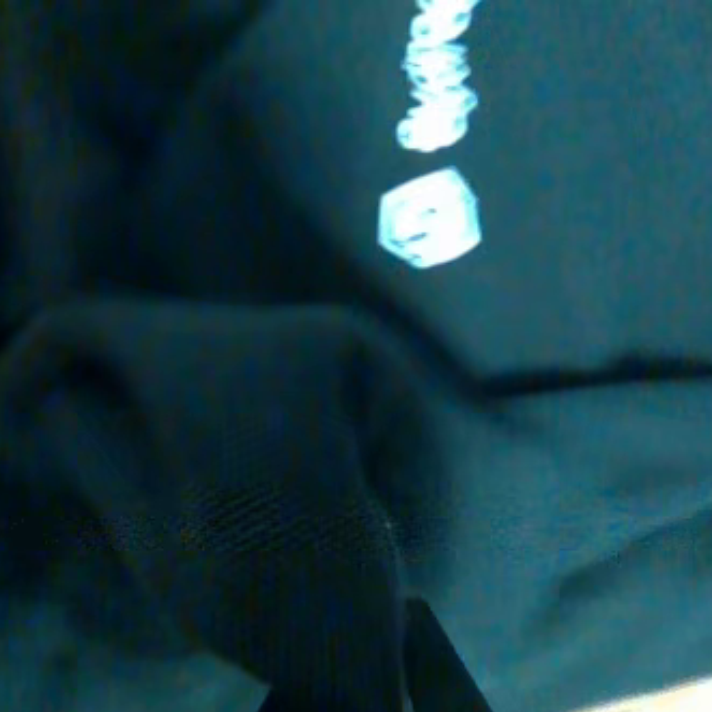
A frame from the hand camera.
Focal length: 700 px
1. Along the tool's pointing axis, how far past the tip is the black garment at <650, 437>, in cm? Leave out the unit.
10.6
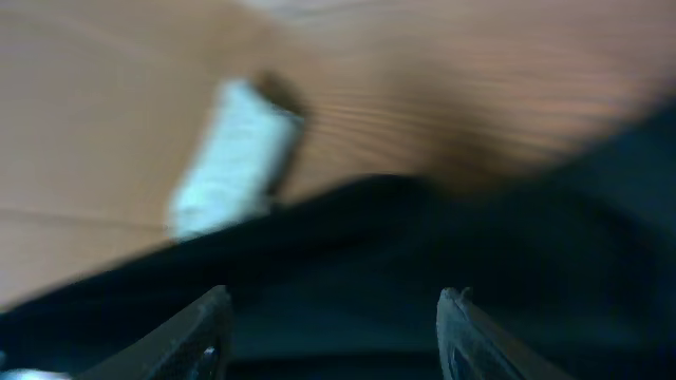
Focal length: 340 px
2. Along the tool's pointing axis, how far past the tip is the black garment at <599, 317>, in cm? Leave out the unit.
7.6
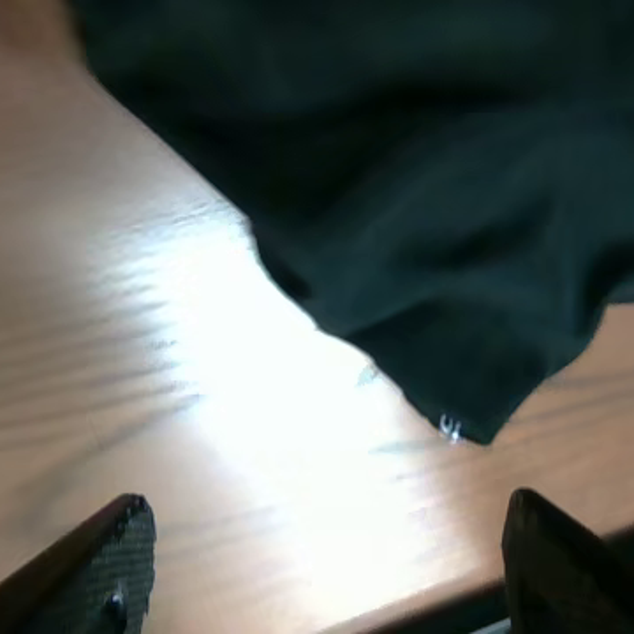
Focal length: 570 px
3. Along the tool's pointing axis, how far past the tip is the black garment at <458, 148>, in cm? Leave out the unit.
11.2
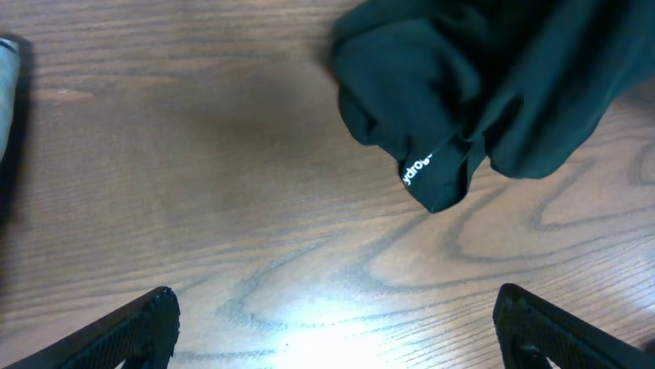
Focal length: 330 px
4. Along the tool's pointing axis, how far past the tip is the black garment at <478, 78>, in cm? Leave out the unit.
26.9
